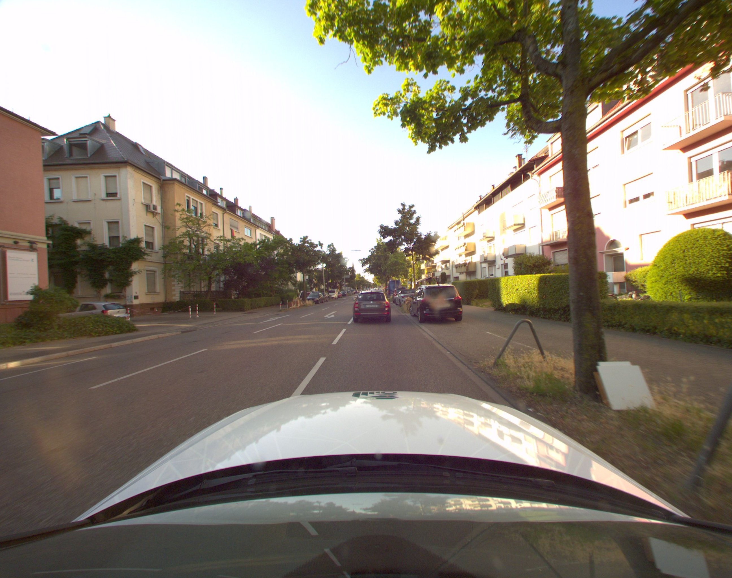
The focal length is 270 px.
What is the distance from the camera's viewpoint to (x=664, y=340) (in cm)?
630

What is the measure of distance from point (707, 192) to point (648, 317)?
8.82 metres

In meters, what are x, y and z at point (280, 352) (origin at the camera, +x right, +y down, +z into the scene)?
(-2.22, 1.57, 6.70)

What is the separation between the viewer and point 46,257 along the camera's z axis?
15837 mm

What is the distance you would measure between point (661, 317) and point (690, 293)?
19.3 feet

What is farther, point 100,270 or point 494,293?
point 100,270

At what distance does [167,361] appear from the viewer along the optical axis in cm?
633

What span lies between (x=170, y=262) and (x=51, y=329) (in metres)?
15.3

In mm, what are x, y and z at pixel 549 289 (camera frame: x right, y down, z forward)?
(6509, 81, 9999)

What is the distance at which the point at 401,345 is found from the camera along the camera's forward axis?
24.2 feet

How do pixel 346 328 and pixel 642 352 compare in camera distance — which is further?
pixel 346 328

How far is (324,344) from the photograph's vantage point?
7539mm

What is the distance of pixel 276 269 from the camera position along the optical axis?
84.9 feet

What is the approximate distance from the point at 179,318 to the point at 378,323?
15.6 meters

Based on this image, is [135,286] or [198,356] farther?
[135,286]

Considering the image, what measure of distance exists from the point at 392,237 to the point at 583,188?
599 inches

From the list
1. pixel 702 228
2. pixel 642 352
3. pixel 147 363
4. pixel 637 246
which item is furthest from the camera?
pixel 637 246

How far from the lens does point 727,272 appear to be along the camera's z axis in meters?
9.65

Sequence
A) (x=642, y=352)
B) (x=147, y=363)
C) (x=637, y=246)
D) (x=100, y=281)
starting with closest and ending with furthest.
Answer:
(x=642, y=352), (x=147, y=363), (x=637, y=246), (x=100, y=281)

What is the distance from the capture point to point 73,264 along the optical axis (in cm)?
2105

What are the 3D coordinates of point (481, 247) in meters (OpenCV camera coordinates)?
(14.45, -5.14, 35.71)

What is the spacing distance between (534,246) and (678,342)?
20.3 meters

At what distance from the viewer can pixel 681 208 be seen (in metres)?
11.8
